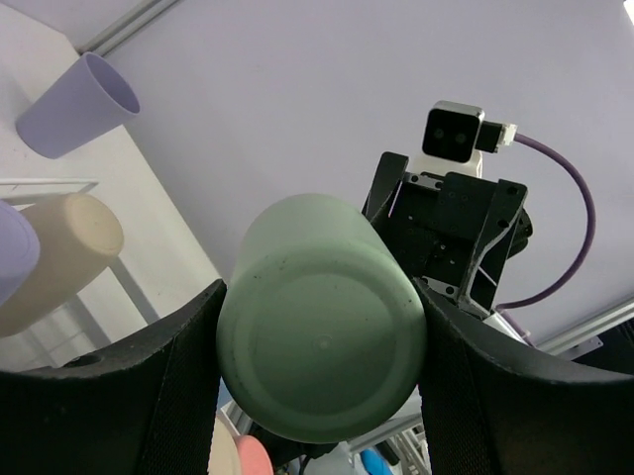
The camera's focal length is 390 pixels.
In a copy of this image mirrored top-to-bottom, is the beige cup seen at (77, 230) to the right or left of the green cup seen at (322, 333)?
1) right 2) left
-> 2) left
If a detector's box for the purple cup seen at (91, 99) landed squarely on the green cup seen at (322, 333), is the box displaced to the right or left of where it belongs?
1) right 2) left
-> 1) right
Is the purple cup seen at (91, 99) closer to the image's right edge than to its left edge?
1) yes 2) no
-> 2) no
